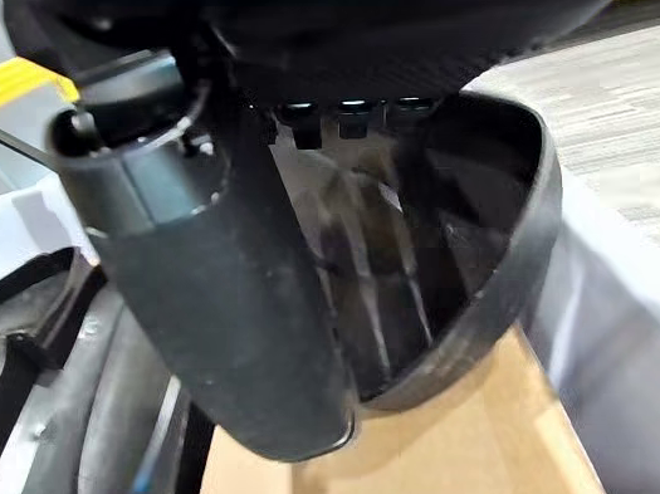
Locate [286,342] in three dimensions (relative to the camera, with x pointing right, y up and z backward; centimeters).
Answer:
(-0.8, -1.7, -6.8)

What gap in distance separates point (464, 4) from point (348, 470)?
0.477 feet

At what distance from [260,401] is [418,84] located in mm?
63

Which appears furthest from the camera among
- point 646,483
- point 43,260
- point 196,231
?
point 43,260

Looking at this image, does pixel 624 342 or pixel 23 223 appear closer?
pixel 624 342

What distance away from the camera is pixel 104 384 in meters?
0.221

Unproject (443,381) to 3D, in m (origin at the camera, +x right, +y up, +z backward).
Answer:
(0.040, -0.048, -0.139)

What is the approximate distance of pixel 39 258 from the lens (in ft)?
1.128

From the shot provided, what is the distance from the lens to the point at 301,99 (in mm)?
65

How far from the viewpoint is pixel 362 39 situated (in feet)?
0.161

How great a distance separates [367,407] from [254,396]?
0.082 metres

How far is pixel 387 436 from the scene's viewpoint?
14.5 centimetres

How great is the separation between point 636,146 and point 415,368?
1171 mm

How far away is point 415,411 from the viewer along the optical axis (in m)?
0.148

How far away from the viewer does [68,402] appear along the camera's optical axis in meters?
0.219

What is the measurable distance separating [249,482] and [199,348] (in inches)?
4.44

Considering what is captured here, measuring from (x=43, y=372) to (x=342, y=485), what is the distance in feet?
0.716

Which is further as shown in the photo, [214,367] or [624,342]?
[624,342]

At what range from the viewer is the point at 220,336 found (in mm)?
63

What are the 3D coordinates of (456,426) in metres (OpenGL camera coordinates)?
(0.045, -0.064, -0.141)

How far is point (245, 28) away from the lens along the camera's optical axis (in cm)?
4.7

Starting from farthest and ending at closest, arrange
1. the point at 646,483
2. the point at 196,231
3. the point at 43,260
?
the point at 43,260 → the point at 646,483 → the point at 196,231
